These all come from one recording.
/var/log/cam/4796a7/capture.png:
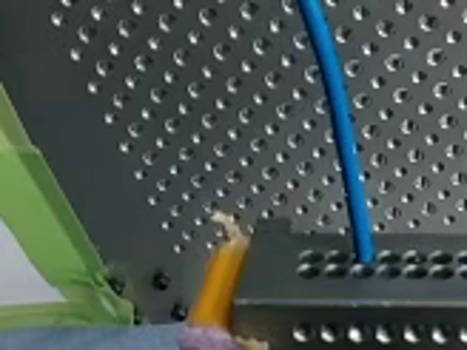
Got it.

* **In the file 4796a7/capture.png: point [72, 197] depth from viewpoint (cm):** 50.3
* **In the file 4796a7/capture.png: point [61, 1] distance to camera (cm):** 41.3
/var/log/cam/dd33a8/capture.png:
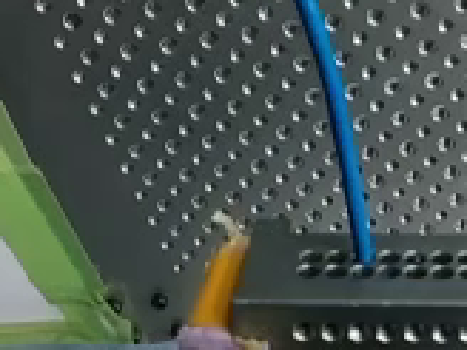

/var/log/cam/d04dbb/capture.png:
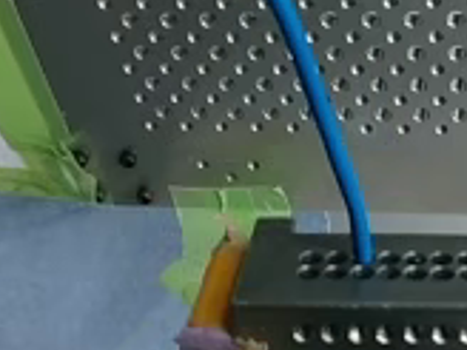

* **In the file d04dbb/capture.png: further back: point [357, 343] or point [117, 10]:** point [117, 10]
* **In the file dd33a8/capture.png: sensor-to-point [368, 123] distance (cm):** 42.6
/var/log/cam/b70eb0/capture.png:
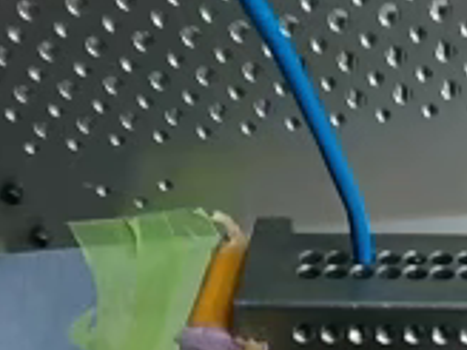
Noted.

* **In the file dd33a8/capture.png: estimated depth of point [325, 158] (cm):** 44.5
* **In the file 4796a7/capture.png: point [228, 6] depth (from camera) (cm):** 39.7
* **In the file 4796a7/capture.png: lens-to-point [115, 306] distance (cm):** 56.3
